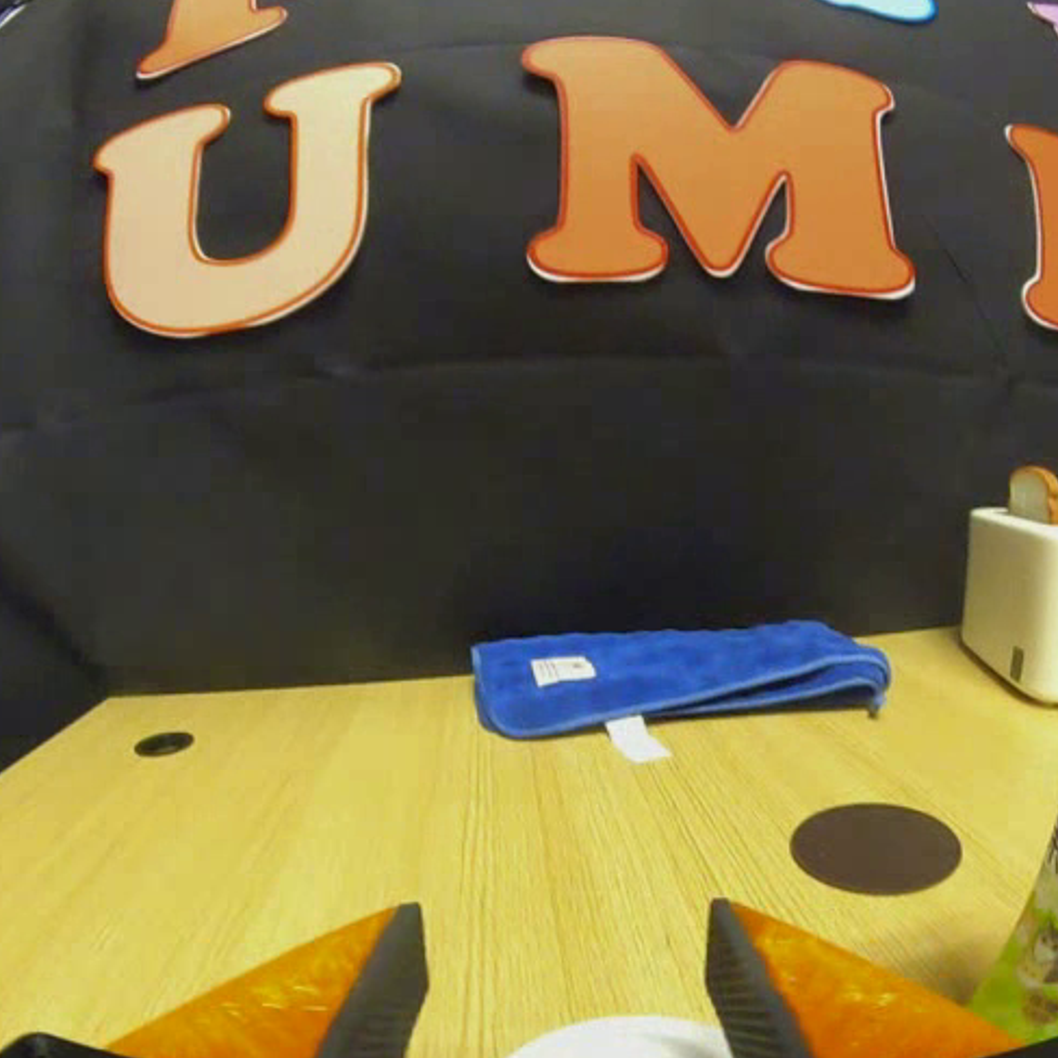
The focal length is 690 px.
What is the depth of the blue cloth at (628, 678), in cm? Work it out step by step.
True size ≈ 37.0 cm
Opposite edges: (475, 692), (883, 656)
Size in pixels = sqrt((883 - 475)^2 + (692 - 656)^2) = 410 px
Depth = focal length * true size / size in pixels = 690 * 37.0 / 410 = 62.3 cm
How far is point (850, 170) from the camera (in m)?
0.481
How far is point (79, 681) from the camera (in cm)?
64.4
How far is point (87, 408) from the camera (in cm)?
54.4
